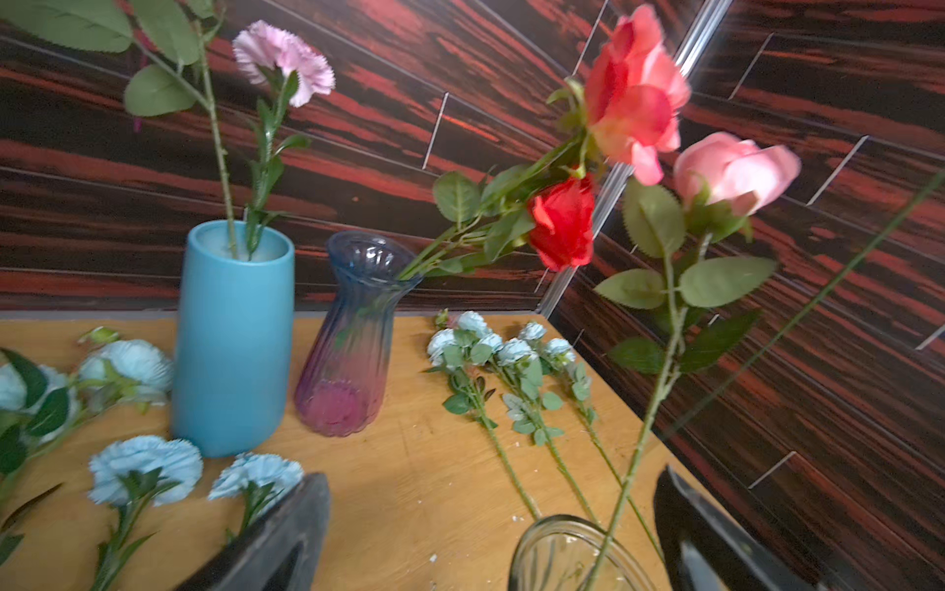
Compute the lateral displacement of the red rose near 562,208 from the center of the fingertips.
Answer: 54 millimetres to the right
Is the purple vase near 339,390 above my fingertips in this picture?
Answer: yes
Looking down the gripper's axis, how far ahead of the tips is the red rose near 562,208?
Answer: around 167 millimetres
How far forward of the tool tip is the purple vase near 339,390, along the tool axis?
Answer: around 226 millimetres
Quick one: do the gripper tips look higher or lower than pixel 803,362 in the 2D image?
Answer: lower
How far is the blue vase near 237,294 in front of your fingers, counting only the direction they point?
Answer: around 173 millimetres
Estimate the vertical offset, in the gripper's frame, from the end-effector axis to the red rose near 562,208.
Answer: 38 millimetres up
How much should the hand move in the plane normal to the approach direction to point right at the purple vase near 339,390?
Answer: 162 millimetres to the left, 166 millimetres down
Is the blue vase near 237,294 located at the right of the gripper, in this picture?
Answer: no
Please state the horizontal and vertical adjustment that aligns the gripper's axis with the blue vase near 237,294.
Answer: 195 millimetres to the left, 27 millimetres down
